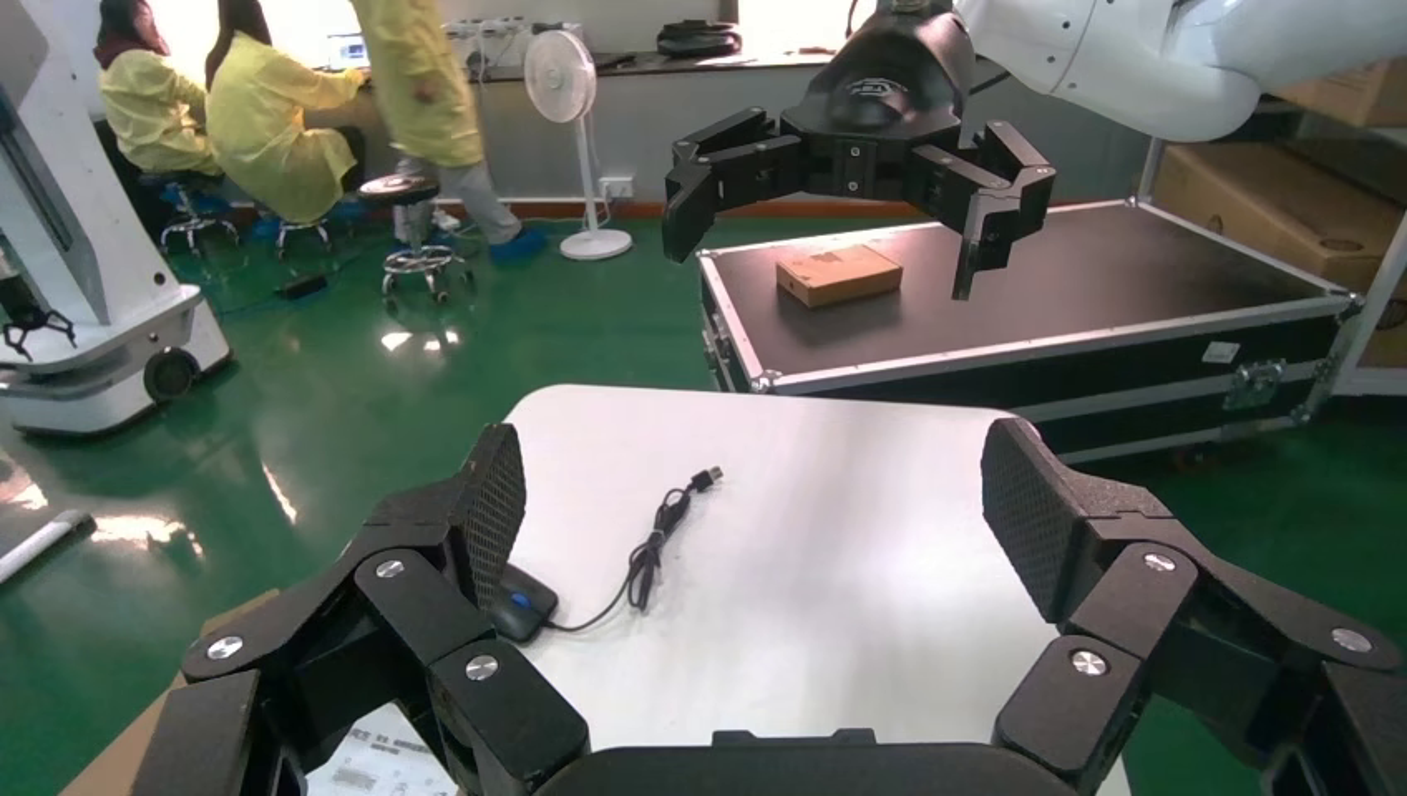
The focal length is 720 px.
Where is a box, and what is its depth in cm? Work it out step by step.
Location: (828, 277)
Endpoints: (782, 288), (894, 263)
Size in the image = sqrt((894 - 782)**2 + (288 - 263)**2) = 115 px
Actual size ~ 26.3 cm
Depth = focal length * actual size / size in the image = 720 * 26.3 / 115 = 164.7 cm
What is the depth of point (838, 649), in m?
0.528
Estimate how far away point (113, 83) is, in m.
3.156
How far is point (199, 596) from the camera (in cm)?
167.4
